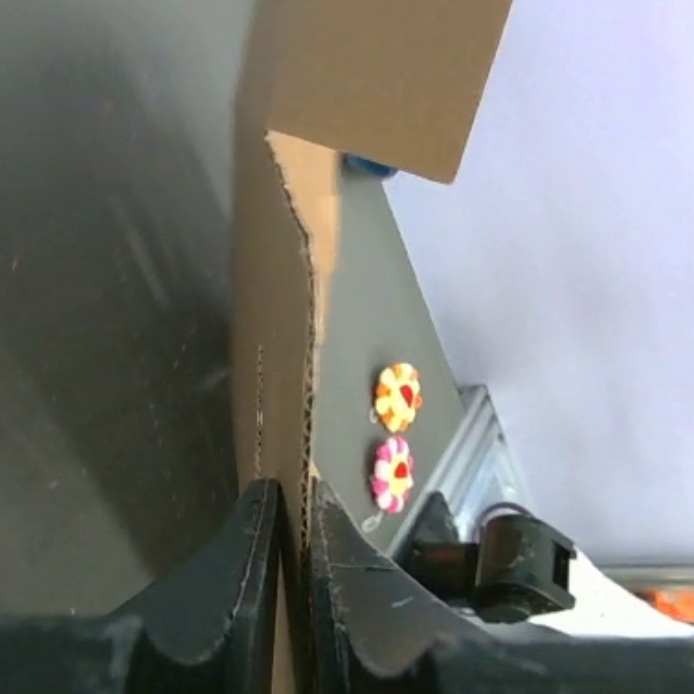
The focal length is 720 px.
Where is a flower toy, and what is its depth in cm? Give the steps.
Location: (391, 483)
Opposite edges: (391, 437), (391, 513)
Span in pixels = 513 − 437 = 76 px
Actual span ≈ 7.1 cm
Depth = focal length × actual span / span in pixels = 720 × 7.1 / 76 = 67.3 cm
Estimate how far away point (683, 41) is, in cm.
63.5
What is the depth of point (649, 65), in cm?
65.6
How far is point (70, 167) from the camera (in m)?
0.446
